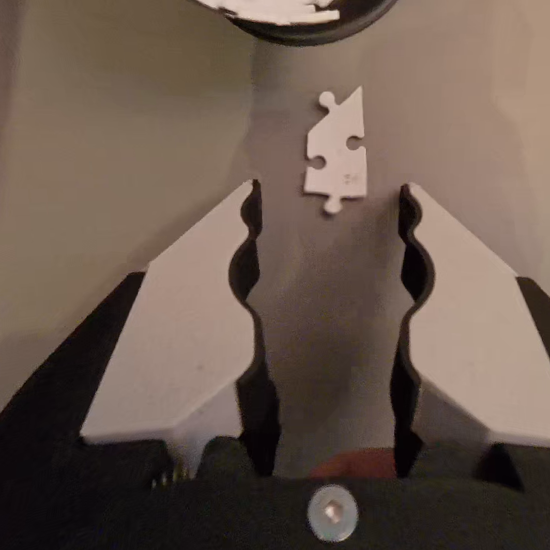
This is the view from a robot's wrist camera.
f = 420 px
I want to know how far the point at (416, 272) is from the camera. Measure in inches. 3.8
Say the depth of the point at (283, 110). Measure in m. 0.156
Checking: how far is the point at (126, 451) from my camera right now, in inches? 2.6
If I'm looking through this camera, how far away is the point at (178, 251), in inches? 4.0
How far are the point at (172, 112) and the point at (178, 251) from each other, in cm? 8.8
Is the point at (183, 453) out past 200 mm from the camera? No
